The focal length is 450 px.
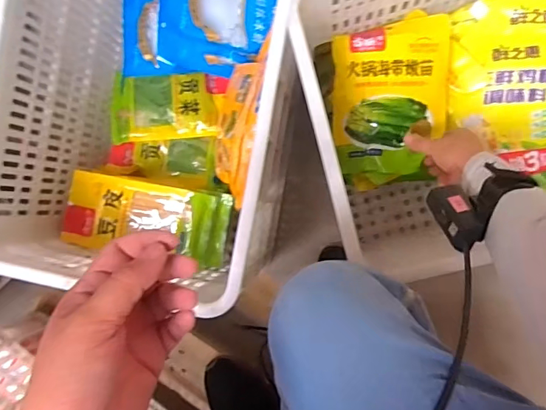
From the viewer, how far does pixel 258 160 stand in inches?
19.52

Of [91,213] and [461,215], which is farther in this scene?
[91,213]

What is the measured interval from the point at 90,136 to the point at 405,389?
0.662 metres

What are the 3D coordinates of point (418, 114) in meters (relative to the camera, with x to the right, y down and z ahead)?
(0.203, -0.127, 0.629)

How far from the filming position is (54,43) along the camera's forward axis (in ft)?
2.088

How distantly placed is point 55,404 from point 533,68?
690 mm

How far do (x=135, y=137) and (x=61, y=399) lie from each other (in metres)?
0.607

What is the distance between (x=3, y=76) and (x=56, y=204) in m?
0.218

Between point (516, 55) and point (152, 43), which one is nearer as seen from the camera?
point (516, 55)

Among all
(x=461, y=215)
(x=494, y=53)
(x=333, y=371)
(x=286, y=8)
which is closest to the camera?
(x=333, y=371)

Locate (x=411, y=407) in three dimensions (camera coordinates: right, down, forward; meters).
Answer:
(0.086, 0.125, 0.277)

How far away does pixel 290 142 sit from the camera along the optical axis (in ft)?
2.563

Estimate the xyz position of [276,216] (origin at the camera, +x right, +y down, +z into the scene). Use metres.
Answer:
(0.006, 0.021, 0.785)

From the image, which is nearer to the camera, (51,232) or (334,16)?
(334,16)

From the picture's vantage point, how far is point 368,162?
657 mm

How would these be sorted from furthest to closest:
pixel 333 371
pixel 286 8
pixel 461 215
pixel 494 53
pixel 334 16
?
pixel 494 53, pixel 334 16, pixel 286 8, pixel 461 215, pixel 333 371

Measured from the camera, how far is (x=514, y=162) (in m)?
0.633

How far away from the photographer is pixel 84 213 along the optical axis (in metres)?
0.706

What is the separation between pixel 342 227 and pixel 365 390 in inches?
8.77

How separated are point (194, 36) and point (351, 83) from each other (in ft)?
0.778

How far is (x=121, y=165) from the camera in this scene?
756 mm

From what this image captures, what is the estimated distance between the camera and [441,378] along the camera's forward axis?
0.954 feet

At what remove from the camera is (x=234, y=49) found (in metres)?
0.692
